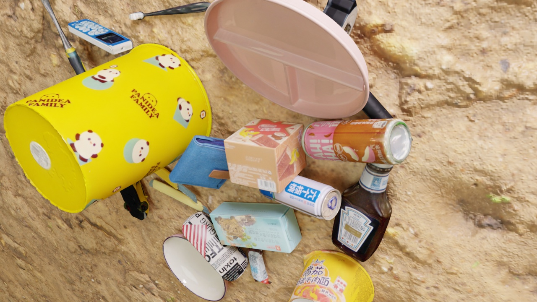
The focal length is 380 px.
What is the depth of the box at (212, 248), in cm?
82.8
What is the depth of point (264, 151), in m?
0.573
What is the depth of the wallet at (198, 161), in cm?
70.3
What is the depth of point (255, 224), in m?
0.712
